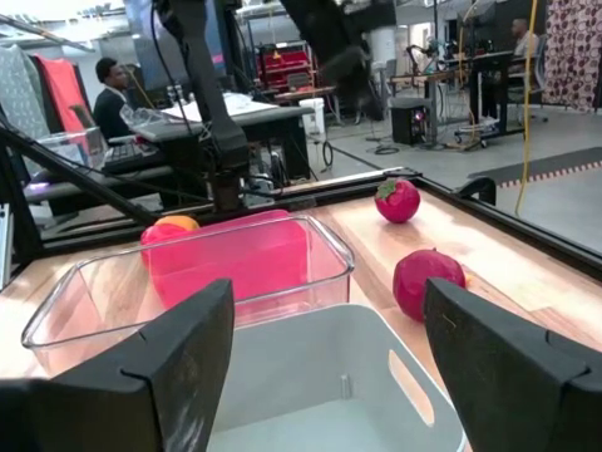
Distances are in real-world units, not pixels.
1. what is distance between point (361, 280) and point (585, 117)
6066 mm
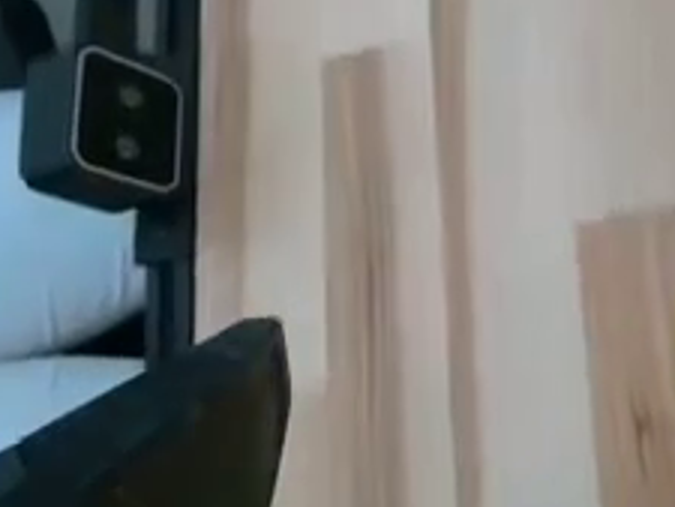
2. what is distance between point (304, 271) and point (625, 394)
118 mm
